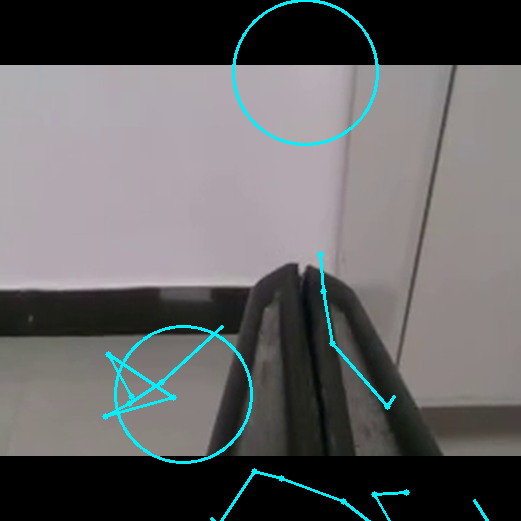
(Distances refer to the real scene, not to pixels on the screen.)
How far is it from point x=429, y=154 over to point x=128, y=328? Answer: Just about 17.5 in.
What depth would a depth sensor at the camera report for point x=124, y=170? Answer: The depth is 28.1 in.
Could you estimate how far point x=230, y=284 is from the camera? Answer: About 31.2 in from the camera.
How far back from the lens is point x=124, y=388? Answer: It's 29.5 in away.
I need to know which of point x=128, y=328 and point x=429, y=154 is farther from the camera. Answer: Point x=128, y=328, I'd say.
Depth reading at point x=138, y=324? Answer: 31.7 in from the camera.
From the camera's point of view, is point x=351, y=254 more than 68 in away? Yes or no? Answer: No.
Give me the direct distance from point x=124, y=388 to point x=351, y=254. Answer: Just about 10.9 in.
